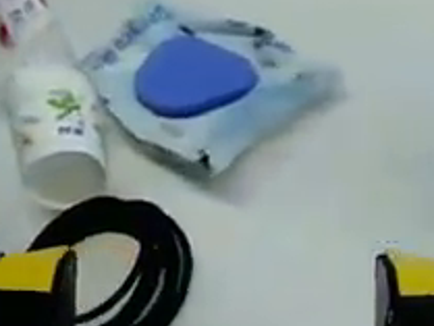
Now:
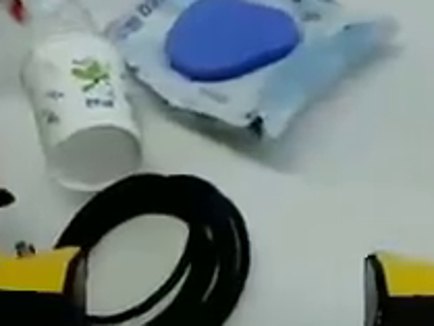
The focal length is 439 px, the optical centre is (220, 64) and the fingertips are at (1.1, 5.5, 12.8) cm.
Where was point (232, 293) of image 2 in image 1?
[171, 308]
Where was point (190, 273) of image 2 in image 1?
[137, 286]
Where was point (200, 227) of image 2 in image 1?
[150, 247]
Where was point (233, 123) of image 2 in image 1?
[187, 157]
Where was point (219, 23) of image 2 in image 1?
[184, 63]
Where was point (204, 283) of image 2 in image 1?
[147, 297]
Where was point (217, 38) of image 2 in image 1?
[181, 77]
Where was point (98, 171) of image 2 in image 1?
[65, 191]
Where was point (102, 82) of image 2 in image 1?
[74, 111]
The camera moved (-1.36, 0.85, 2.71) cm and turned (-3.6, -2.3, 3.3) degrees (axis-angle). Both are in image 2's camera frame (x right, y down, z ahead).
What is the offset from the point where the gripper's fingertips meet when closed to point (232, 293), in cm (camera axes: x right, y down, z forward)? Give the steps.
Match in image 1: (171, 308)
Lens distortion: too large to triangulate
Depth by eye ≈ 16.1 cm
Right of the camera ≈ 0.5 cm
Down from the camera ≈ 9.3 cm
From the fingertips = (right, down, depth) − fingertips = (0.5, 9.3, 16.1) − (1.1, 5.5, 12.8) = (-0.6, 3.8, 3.3) cm
Is that point where the fingertips would close? no
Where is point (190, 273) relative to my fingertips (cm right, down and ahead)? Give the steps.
Match in image 1: (137, 286)
Lens distortion: too large to triangulate
Depth by eye ≈ 17.3 cm
Right of the camera ≈ -1.3 cm
Down from the camera ≈ 8.9 cm
From the fingertips = (right, down, depth) − fingertips = (-1.3, 8.9, 17.3) − (1.1, 5.5, 12.8) = (-2.4, 3.4, 4.5) cm
Is that point where the fingertips would close? no
